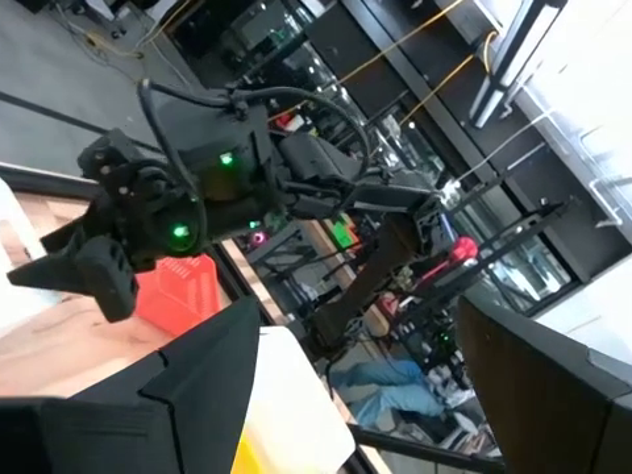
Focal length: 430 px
Operator: Point <223, 134>: less than 15 centimeters from camera?
Robot: no
Operator: Point <407, 223>: less than 28 centimeters from camera?
Robot: no
Operator: Point <321, 339>: less than 100 centimeters from camera?
Robot: yes
Operator: Point <589, 449>: less than 4 centimeters from camera?
Robot: no
